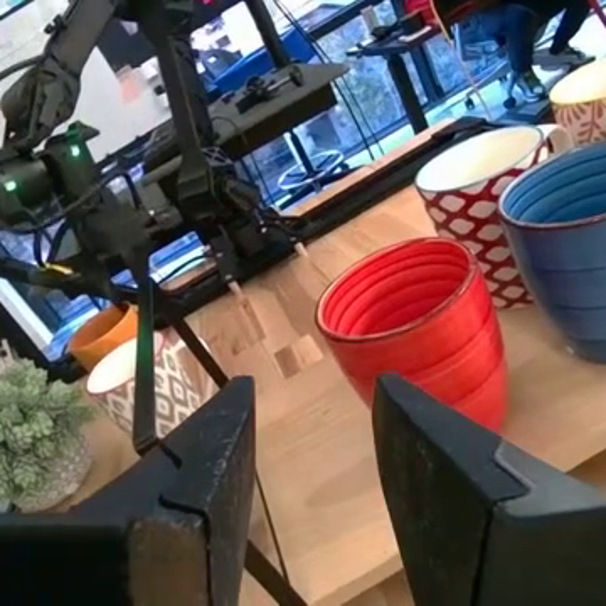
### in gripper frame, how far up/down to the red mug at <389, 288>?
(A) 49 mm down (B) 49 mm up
A

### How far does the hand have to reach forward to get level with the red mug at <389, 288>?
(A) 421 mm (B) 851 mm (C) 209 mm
C

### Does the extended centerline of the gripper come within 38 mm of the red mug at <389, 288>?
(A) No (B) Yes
A

